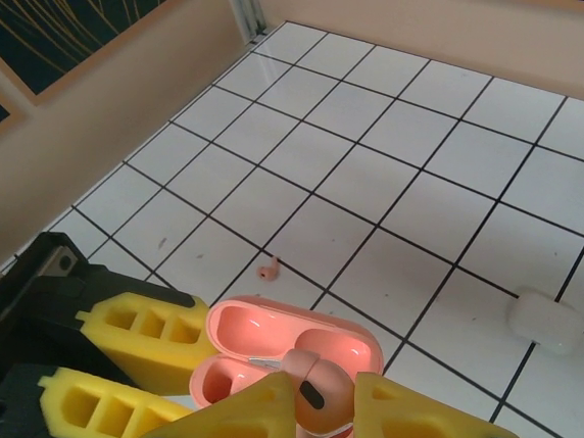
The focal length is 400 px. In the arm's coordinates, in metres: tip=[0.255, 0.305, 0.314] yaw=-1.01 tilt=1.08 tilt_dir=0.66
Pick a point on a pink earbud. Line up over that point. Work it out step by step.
Pink earbud: at (322, 388)
Where the gripper would land: (325, 398)
Offset right in the image ≈ 0.001 m
Offset up in the image ≈ 0.000 m
Image right, in the arm's axes = (cos(yaw), sin(yaw)) = (cos(-1.01), sin(-1.01)) = (0.532, -0.847)
Image up, in the arm's axes = (-sin(yaw), cos(yaw)) = (0.847, 0.532)
Move = offset right * image right + offset up * image up = 0.001 * (0.532, -0.847) + 0.000 * (0.847, 0.532) = (0.001, -0.001) m
Target = tip + move = (0.255, 0.305) + (0.001, -0.001) = (0.256, 0.304) m
Distance to move = sqrt(0.001^2 + (-0.001)^2) = 0.001 m
Lined up before moving (within 0.02 m)? 0.001 < 0.02, so yes
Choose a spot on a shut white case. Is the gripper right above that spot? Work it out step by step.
Shut white case: at (546, 322)
Where the gripper would land: (325, 398)
Offset right in the image ≈ 0.159 m
Offset up in the image ≈ 0.128 m
Image right, in the arm's axes = (cos(yaw), sin(yaw)) = (cos(-1.01), sin(-1.01)) = (0.532, -0.847)
Image up, in the arm's axes = (-sin(yaw), cos(yaw)) = (0.847, 0.532)
Move = offset right * image right + offset up * image up = 0.159 * (0.532, -0.847) + 0.128 * (0.847, 0.532) = (0.193, -0.067) m
Target = tip + move = (0.255, 0.305) + (0.193, -0.067) = (0.448, 0.238) m
Distance to move = sqrt(0.193^2 + (-0.067)^2) = 0.204 m
Lined up (within 0.02 m)? 0.204 >= 0.02, so no
